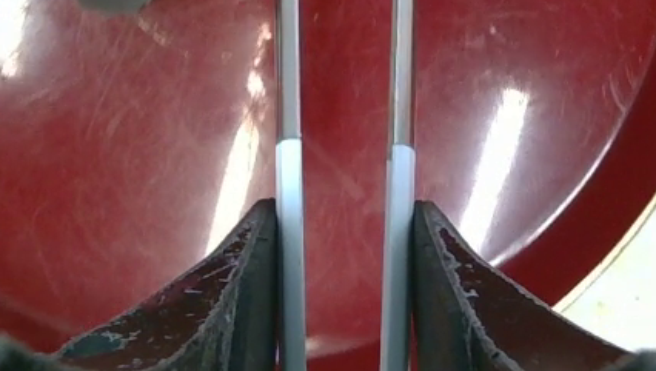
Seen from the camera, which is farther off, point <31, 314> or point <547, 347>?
point <31, 314>
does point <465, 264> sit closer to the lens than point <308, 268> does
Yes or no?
yes
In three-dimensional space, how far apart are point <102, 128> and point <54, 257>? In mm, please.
48
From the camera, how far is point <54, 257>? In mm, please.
231
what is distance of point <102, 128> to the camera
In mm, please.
218
